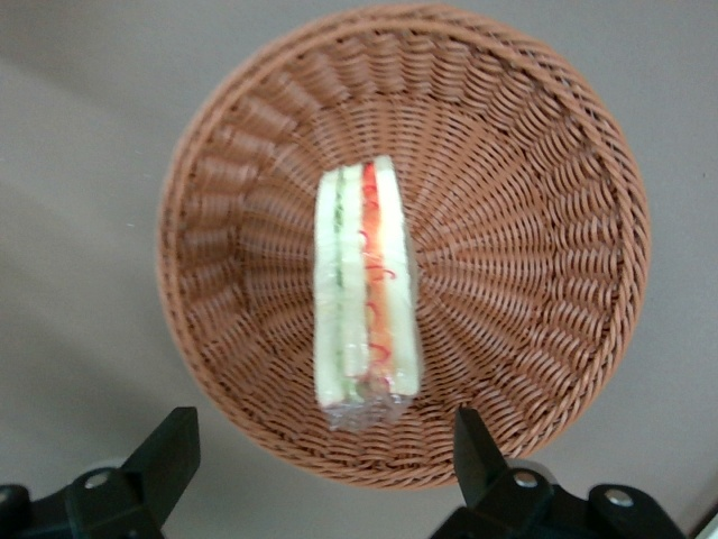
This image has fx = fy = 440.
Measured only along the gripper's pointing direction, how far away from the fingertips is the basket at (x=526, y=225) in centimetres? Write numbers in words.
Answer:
Fourteen centimetres
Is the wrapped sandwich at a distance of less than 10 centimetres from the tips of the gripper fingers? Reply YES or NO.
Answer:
YES
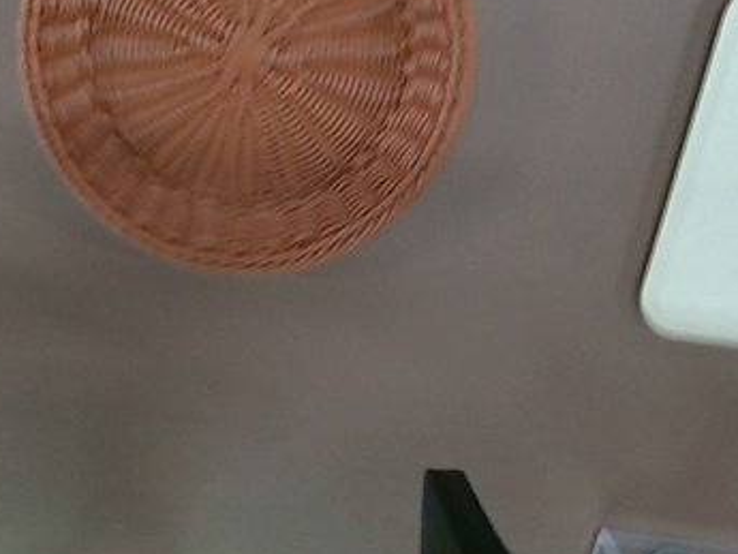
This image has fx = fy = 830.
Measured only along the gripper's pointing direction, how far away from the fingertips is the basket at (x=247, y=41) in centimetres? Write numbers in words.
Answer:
Forty-three centimetres
